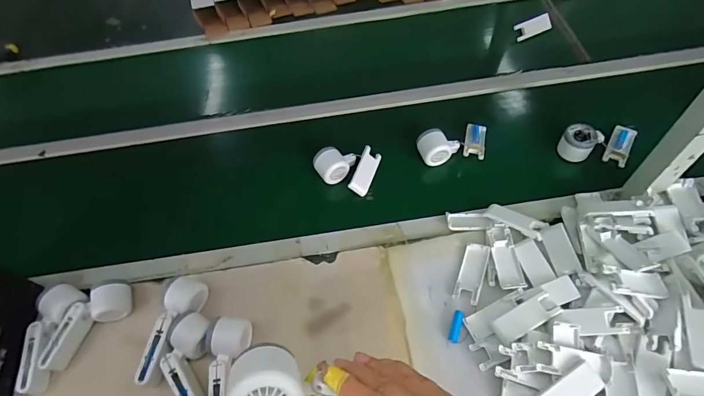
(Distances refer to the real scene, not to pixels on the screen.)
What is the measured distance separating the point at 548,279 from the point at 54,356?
2.549 feet

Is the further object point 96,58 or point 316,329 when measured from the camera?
point 96,58

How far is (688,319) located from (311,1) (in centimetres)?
104.4

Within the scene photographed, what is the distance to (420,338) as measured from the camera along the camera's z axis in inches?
24.04

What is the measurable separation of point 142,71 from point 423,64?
0.815m

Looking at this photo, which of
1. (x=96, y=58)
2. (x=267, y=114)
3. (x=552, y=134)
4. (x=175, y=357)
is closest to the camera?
(x=175, y=357)

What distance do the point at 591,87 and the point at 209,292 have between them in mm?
851

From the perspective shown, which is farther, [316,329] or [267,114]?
[267,114]

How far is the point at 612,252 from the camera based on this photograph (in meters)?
0.610

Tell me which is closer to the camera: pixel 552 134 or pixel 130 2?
pixel 552 134

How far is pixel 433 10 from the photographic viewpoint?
41.24 inches

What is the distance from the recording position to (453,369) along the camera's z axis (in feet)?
1.905

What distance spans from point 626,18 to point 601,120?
0.358 m

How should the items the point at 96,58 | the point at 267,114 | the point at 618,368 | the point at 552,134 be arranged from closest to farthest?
1. the point at 618,368
2. the point at 552,134
3. the point at 267,114
4. the point at 96,58

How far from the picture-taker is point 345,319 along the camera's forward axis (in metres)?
0.644

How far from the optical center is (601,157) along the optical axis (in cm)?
75.0

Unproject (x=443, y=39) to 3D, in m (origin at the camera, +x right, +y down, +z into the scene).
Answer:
(0.237, -0.412, 1.023)

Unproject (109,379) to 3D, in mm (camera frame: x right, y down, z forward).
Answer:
(-379, 283, 614)

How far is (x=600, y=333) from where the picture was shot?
0.554 meters

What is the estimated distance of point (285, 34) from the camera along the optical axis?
1082 millimetres

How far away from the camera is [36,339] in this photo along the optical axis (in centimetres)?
61.1

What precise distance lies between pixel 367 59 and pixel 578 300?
2.648ft

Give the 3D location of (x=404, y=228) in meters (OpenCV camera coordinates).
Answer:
(0.096, 0.056, 0.711)
